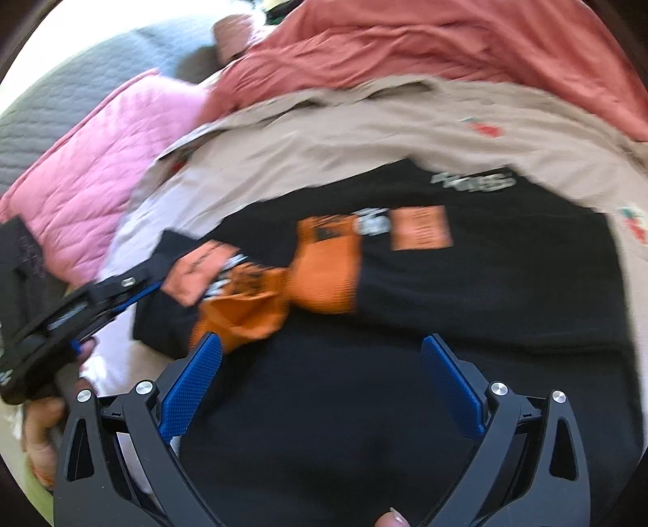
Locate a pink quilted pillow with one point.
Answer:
(93, 170)

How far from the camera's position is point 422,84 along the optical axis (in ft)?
1.11

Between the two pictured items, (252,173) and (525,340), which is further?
(252,173)

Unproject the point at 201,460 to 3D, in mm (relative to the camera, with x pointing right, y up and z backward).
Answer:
(-88, -141, -124)

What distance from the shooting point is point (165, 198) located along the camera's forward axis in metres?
0.38

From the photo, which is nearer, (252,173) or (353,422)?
(353,422)

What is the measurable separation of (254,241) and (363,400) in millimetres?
179

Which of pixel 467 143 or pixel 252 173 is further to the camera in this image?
pixel 252 173

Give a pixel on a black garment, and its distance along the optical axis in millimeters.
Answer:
(466, 292), 153 millimeters

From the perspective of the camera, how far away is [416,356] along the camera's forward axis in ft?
0.48

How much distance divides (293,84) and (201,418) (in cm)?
56.9

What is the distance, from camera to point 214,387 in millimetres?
157

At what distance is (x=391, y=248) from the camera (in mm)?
194

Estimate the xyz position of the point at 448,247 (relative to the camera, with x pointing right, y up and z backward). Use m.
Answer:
(0.103, 0.016, -0.183)

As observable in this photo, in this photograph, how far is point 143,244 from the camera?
33.1 cm

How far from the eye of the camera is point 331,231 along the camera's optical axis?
8.19 inches

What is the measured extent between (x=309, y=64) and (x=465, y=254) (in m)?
0.48

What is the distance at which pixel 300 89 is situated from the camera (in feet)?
1.37

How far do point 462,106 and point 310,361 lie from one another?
45.2 centimetres
